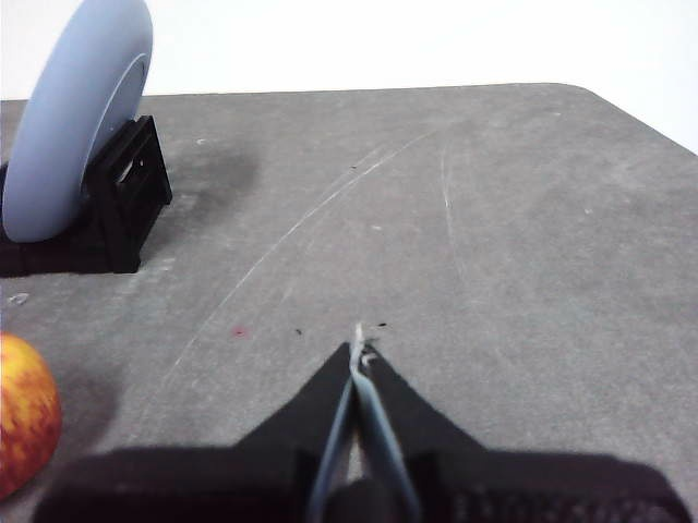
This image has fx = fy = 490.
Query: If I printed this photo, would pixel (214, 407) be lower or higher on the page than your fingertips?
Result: lower
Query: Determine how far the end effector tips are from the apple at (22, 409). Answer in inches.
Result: 6.3
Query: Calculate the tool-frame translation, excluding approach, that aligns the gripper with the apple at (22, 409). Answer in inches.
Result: 5.4 left, 2.3 down
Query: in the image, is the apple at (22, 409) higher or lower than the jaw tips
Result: lower
